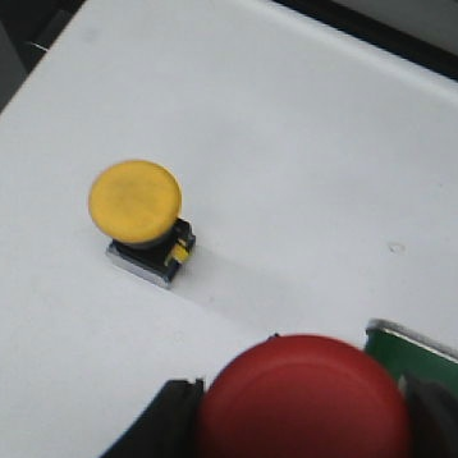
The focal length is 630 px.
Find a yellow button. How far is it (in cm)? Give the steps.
Pixel: (136, 197)
Opposite edges: (88, 202), (181, 202)
Size in pixels = 181 - 88 = 93 px
Real size ≈ 3.8 cm
Distance from the camera = focal length · real size / size in pixels = 630 · 3.8 / 93 = 25.7 cm
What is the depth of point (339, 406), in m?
0.107
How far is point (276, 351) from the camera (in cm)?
11.2
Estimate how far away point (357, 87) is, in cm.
37.7
